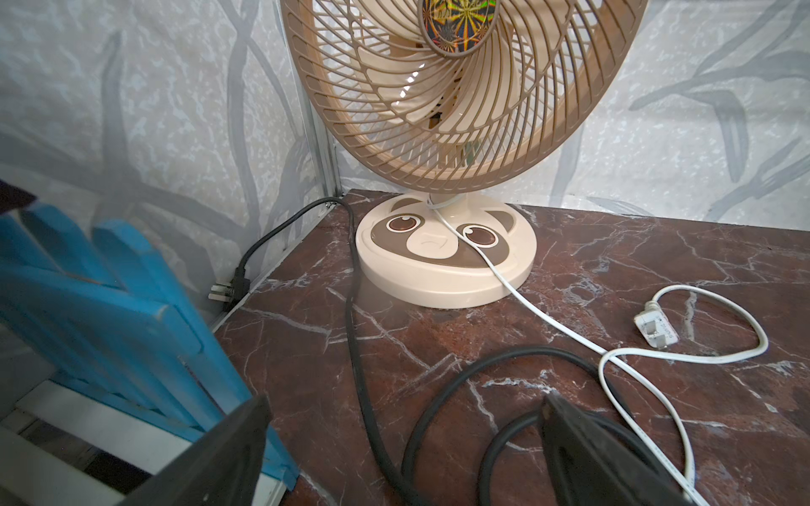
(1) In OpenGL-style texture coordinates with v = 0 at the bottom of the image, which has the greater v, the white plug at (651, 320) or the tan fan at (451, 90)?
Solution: The tan fan.
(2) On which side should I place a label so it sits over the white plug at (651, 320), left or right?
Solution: Right.
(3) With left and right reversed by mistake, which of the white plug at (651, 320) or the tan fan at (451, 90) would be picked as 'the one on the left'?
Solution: The white plug.
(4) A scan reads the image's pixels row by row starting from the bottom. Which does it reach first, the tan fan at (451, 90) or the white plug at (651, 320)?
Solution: The white plug.
